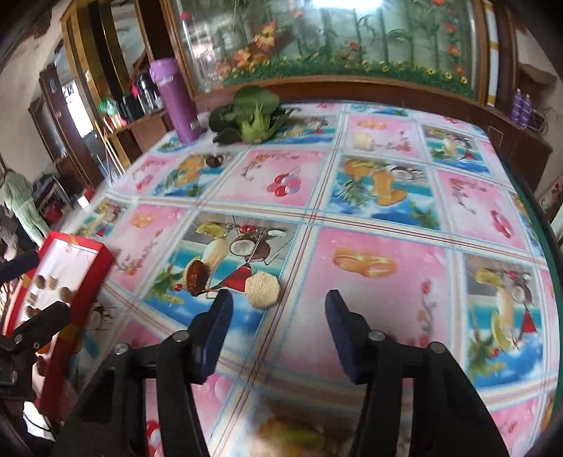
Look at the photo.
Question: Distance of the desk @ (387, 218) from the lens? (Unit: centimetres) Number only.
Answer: 19.7

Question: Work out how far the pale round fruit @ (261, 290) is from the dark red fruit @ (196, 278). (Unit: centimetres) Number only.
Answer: 6.2

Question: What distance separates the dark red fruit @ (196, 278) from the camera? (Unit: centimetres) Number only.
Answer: 17.6

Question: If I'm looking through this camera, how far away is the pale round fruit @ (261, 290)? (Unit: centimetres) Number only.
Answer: 15.5

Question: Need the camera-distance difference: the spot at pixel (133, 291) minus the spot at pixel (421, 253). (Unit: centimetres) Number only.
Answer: 2.5

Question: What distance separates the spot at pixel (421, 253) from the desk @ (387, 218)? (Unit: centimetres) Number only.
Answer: 5.1

